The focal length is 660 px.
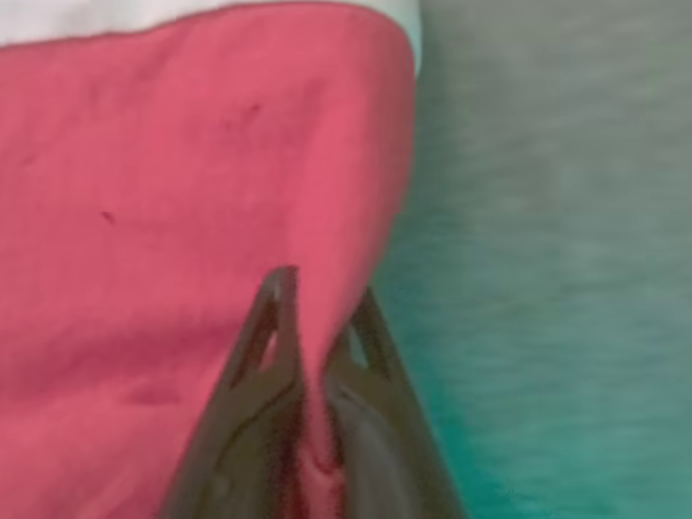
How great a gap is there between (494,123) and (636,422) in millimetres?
57

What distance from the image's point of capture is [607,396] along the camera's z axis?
11.0cm

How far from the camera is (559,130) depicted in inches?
4.80

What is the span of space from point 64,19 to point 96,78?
0.086 ft

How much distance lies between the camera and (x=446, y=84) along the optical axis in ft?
0.427

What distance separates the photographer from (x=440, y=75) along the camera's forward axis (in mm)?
131

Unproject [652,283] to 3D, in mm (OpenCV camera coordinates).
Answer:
(50, 4, 112)

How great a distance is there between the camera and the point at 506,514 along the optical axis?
11.0 centimetres

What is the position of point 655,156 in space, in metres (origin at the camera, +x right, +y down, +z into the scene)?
(0.053, -0.018, 0.116)

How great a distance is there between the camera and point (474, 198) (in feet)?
0.404

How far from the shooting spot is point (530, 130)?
12.3cm

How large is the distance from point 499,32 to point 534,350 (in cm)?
6.2

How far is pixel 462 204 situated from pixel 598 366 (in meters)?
0.036

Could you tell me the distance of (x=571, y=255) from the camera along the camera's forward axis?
11.6cm

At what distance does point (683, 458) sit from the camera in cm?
10.5

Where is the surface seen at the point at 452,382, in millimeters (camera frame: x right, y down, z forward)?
(18, 21, 117)

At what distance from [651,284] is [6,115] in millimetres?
159
